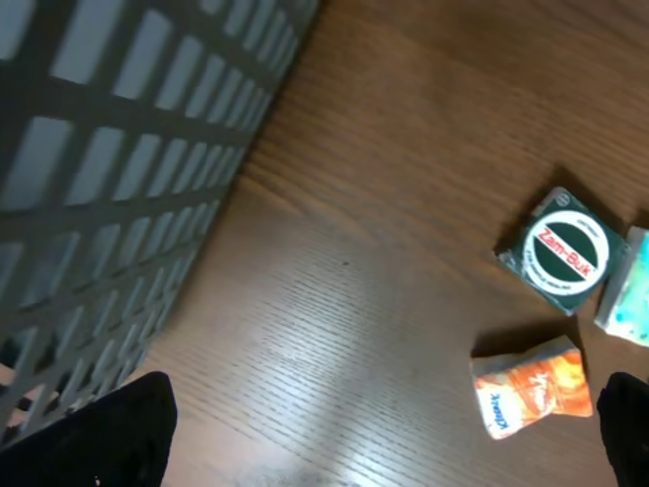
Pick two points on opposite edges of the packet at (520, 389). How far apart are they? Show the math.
Actual size ≈ 7.2 cm
Endpoints: (477, 401), (582, 374)
Apparent size = √((582 - 477)² + (401 - 374)²) = 108 px
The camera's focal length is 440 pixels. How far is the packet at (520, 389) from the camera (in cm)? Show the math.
Distance = focal length × actual size / apparent size = 440 × 7.2 / 108 = 29.3 cm
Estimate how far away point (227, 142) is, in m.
0.26
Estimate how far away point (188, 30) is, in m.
0.15
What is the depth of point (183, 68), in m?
0.16
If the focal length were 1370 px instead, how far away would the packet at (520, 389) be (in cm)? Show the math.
Distance = focal length × actual size / apparent size = 1370 × 7.2 / 108 = 91.3 cm
